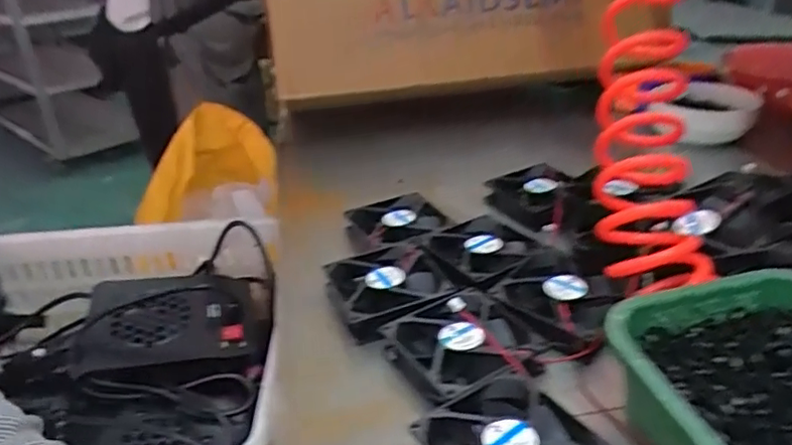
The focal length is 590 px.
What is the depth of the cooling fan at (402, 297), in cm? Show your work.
Edges: (339, 317), (431, 258)
True span ≈ 9.7 cm
Span in the image = √((431 - 339)² + (317 - 258)²) = 109 px
Distance from the camera = focal length · true span / span in the image = 590 · 9.7 / 109 = 52.5 cm
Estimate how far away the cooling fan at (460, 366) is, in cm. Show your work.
Edges: (384, 327), (546, 347)
True span ≈ 12.4 cm
Span in the image = √((546 - 384)² + (347 - 327)²) = 163 px
Distance from the camera = focal length · true span / span in the image = 590 · 12.4 / 163 = 44.9 cm
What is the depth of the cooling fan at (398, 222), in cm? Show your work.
Edges: (348, 236), (440, 211)
True span ≈ 10.2 cm
Span in the image = √((440 - 348)² + (236 - 211)²) = 95 px
Distance from the camera = focal length · true span / span in the image = 590 · 10.2 / 95 = 63.3 cm
